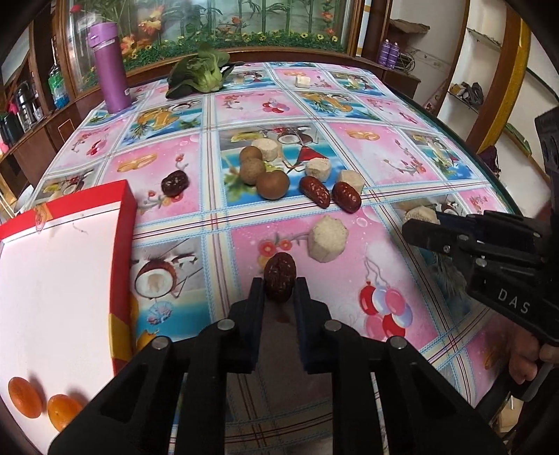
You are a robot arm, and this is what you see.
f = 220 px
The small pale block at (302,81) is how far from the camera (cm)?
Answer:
34.9 cm.
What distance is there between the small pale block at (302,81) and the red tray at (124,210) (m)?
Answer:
0.390 m.
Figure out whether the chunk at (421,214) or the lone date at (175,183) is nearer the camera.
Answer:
The chunk.
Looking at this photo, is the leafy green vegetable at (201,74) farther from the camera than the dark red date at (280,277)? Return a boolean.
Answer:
True
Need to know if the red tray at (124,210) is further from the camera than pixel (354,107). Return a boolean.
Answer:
False
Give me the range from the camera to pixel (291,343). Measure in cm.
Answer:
11.0 cm.
